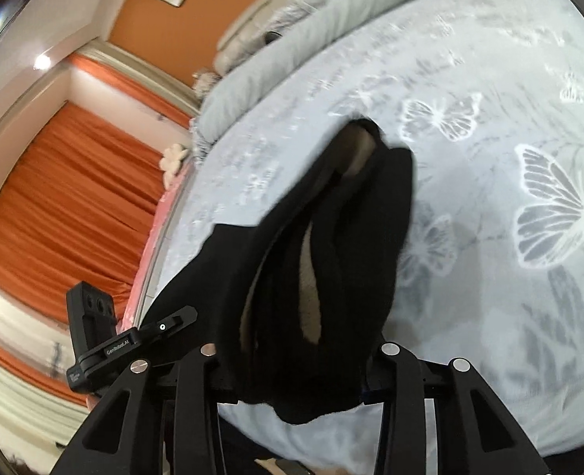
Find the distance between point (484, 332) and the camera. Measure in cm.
It's about 11.2 centimetres away.
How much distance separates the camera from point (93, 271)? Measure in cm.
Estimated at 163.4 centimetres.
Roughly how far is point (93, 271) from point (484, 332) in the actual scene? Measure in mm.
roughly 2460 millimetres
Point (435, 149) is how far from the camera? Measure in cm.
I'd say 20.3 centimetres.
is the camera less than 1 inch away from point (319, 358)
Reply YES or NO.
NO
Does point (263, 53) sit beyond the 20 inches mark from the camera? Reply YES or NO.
YES
